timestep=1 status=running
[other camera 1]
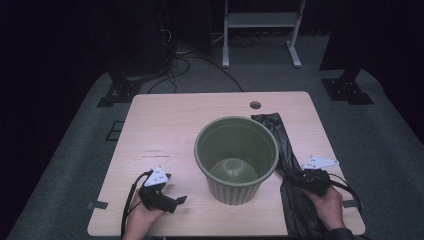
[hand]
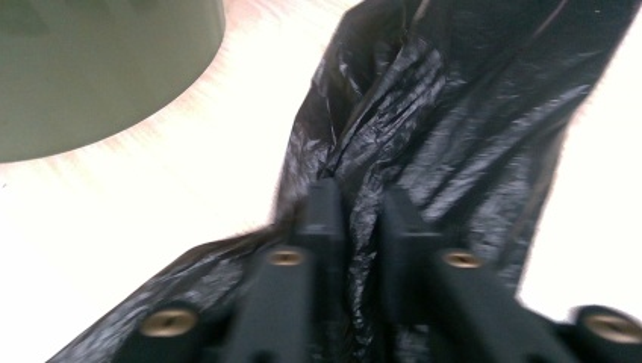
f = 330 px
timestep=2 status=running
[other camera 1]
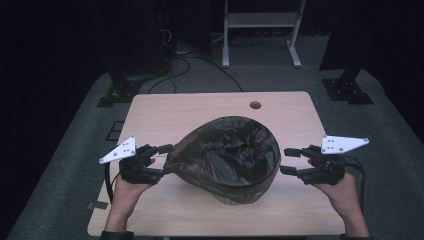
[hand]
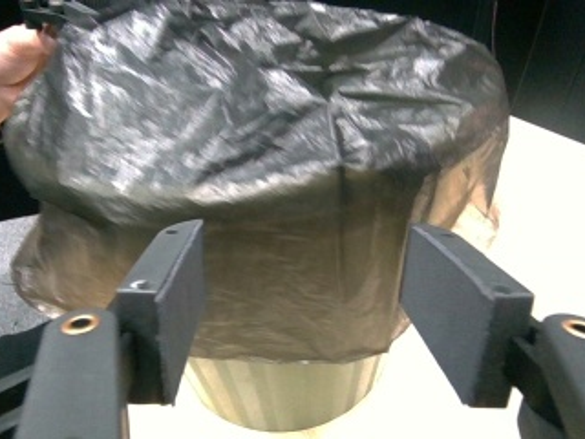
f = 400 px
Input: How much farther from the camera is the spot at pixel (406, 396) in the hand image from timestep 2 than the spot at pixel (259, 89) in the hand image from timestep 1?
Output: 11.2 cm
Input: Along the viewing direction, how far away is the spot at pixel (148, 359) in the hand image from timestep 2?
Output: 6.8 cm
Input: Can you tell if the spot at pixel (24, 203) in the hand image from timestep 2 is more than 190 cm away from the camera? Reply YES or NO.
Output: NO
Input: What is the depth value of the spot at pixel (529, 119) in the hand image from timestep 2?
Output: 161.4 cm
